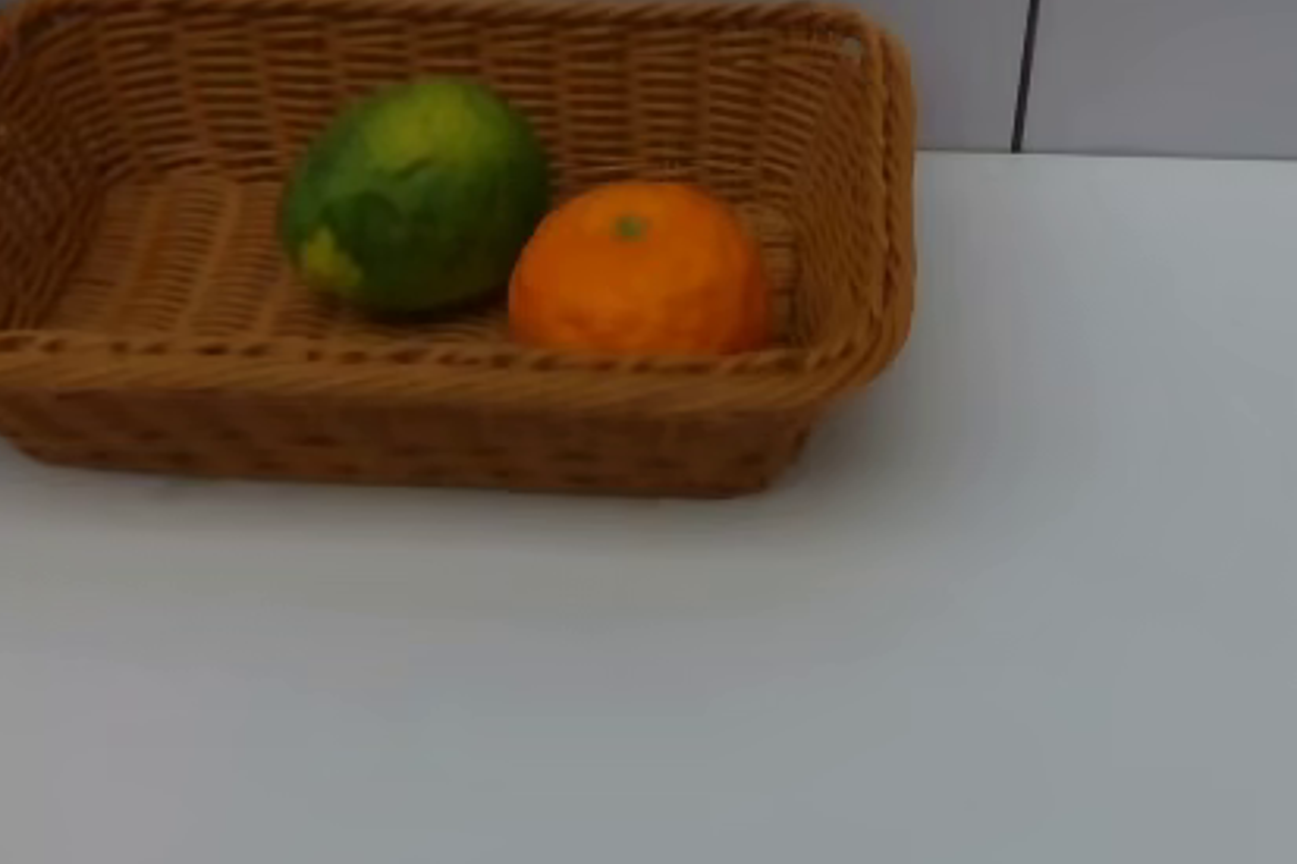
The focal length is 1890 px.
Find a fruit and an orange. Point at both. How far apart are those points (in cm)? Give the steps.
Fruit: pixel (419, 193), depth ≈ 55.4 cm
Orange: pixel (639, 268), depth ≈ 52.3 cm
Offset across the image ≈ 7.1 cm
Depth offset = 55.4 − 52.3 = 3.1 cm
Total distance = √(offset across the image² + depth offset²) = √(7.1² + 3.1²) = 7.7 cm
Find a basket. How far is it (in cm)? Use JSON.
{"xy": [381, 419], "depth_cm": 52.2}
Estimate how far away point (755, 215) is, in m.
0.648
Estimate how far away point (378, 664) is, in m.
0.514
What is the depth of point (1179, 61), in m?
0.658
